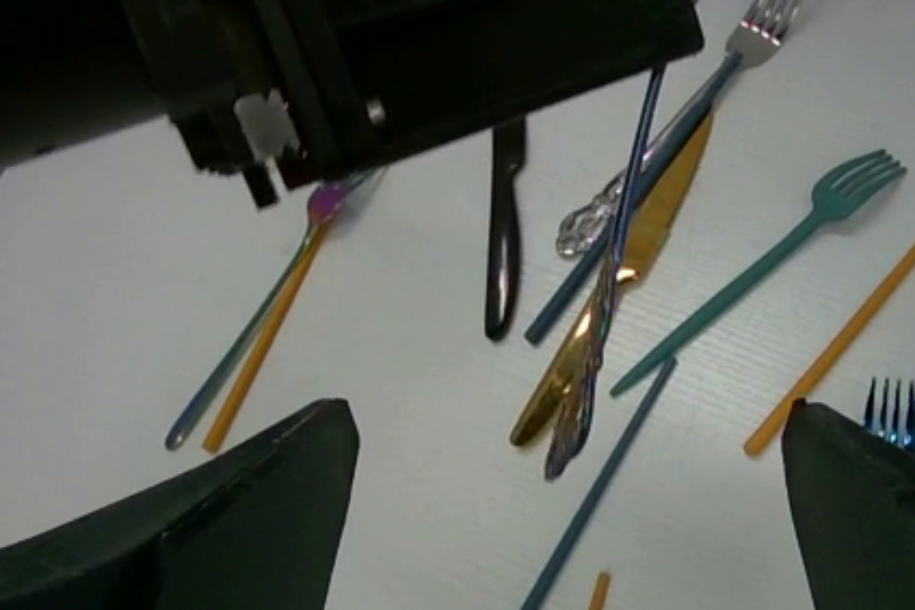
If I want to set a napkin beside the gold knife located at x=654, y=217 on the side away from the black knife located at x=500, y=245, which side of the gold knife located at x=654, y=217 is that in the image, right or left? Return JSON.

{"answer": "right"}

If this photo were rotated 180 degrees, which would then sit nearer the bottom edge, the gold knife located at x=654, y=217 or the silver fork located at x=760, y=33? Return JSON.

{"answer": "the silver fork"}

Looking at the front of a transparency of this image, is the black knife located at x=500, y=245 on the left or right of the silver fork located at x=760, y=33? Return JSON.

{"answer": "left"}

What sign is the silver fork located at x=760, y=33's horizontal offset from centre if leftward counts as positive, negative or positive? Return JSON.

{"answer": "negative"}

